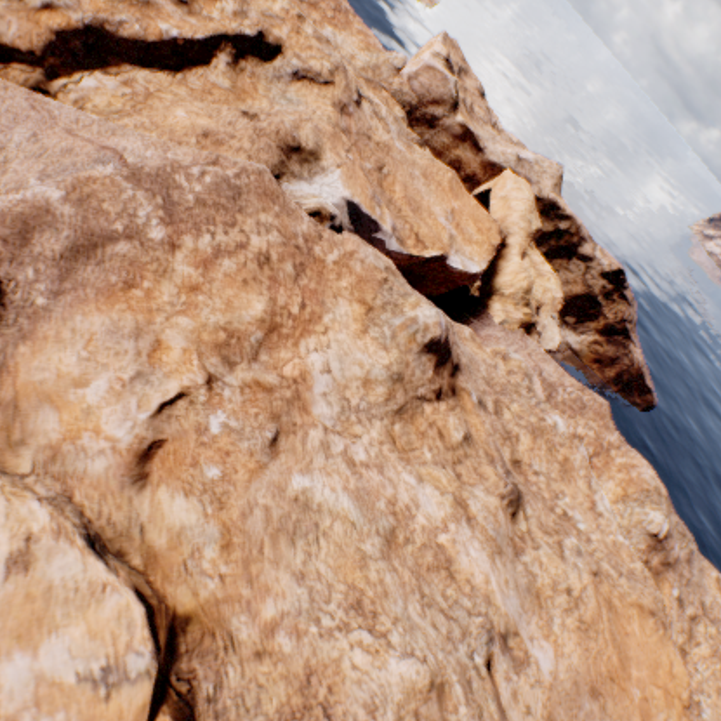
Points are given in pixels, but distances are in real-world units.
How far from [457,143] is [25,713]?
57.7m

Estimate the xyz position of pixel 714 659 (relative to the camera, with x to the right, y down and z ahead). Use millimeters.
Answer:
(24614, 20564, 41887)

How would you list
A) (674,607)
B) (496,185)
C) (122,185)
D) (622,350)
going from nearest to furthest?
(122,185)
(674,607)
(496,185)
(622,350)

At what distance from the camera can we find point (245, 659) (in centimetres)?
1553

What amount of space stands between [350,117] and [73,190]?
1011 inches

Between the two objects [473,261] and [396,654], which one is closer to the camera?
[396,654]

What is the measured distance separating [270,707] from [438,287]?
33.7 metres

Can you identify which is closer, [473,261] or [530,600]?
[530,600]

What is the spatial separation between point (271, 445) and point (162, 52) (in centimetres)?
2255

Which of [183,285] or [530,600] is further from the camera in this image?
[530,600]

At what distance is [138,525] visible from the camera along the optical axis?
50.9 ft

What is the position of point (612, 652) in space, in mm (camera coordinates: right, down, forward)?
(10604, 12200, 25189)

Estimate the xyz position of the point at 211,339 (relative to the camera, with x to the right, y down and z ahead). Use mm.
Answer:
(-5455, -838, 19970)

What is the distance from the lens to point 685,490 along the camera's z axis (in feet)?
234

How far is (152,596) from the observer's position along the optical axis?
14373 mm

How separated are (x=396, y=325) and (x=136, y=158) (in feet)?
44.6

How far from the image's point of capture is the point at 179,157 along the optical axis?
22.1 metres

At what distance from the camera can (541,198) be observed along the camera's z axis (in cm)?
6183

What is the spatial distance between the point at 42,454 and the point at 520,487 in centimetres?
2204

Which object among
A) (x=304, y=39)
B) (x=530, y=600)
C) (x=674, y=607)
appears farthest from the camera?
(x=674, y=607)

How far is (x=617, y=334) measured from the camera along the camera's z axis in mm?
69711

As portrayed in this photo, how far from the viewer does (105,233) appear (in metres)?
17.9

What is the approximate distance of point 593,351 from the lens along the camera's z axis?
70.0 metres
